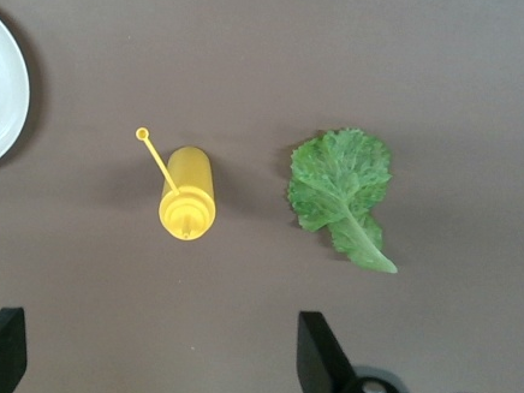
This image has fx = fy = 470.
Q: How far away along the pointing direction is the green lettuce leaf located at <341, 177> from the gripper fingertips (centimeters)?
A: 34.1
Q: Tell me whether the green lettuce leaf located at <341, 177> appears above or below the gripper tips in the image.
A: above
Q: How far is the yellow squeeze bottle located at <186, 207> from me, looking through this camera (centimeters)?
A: 38.1
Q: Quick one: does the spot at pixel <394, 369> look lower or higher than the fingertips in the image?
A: lower
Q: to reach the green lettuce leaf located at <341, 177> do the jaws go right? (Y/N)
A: Y
